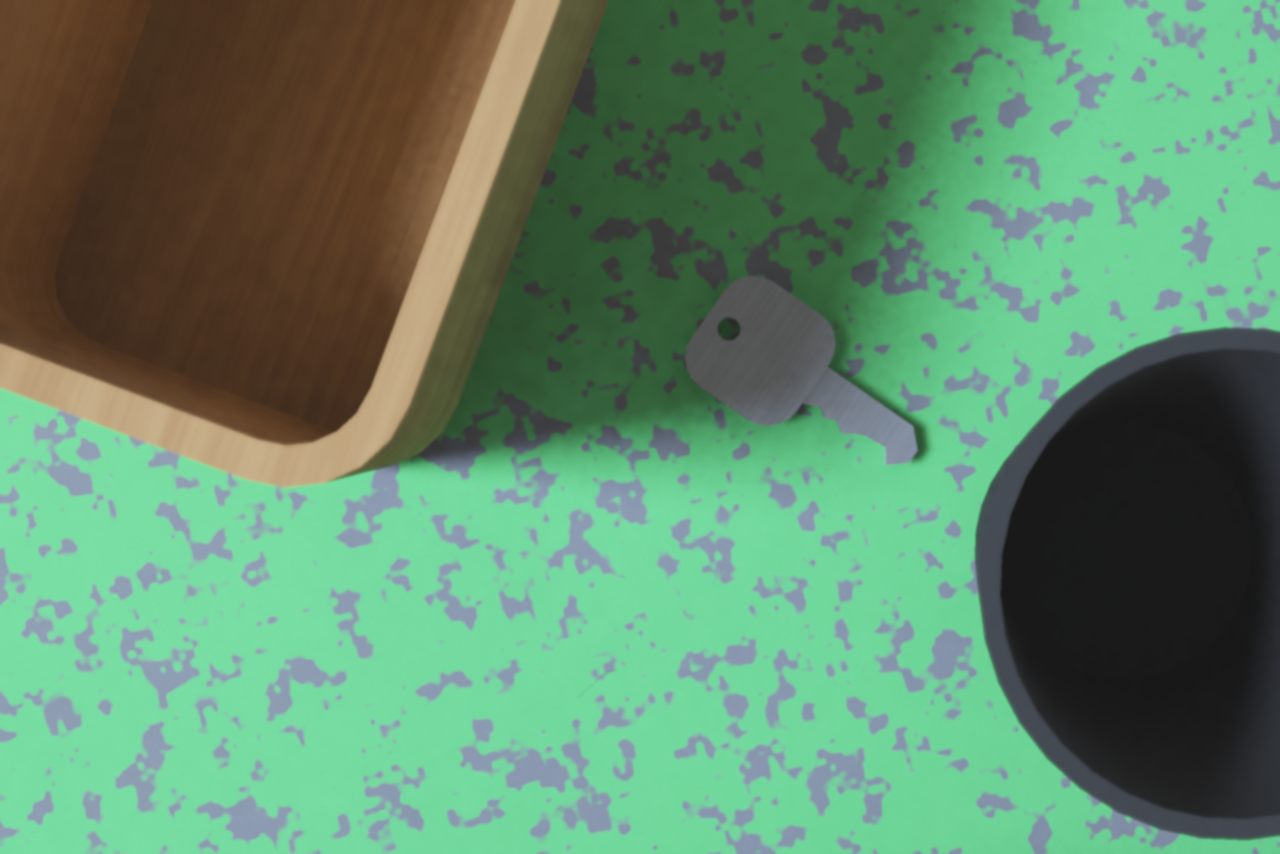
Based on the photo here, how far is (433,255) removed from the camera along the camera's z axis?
1.038ft

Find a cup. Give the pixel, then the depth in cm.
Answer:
[1148, 583], 39.8 cm

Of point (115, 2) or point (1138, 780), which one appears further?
point (115, 2)

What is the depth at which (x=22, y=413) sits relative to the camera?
40.2cm

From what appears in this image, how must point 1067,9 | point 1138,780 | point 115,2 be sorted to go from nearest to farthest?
point 1138,780 → point 115,2 → point 1067,9

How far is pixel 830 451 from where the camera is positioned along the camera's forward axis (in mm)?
402

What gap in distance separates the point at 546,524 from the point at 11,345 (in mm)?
111

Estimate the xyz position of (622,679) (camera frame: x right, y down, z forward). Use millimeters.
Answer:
(-3, 44, 402)

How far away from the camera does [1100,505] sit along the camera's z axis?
0.398 m

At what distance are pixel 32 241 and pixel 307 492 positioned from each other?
0.063m

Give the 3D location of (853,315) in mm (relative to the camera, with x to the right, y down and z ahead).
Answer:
(37, -19, 401)

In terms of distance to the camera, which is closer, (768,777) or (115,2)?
(115,2)

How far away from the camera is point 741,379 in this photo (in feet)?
1.306

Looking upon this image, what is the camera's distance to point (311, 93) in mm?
398

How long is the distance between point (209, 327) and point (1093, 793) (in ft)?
0.560

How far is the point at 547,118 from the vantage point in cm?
36.6

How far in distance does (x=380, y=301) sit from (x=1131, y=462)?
0.433 ft

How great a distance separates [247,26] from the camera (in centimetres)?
39.8
